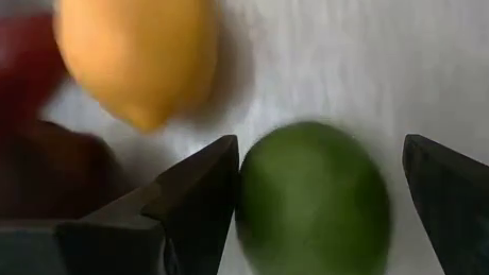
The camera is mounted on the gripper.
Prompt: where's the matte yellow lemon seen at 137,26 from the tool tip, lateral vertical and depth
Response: Shift 5.4 cm left, 4.0 cm up and 0.2 cm forward.

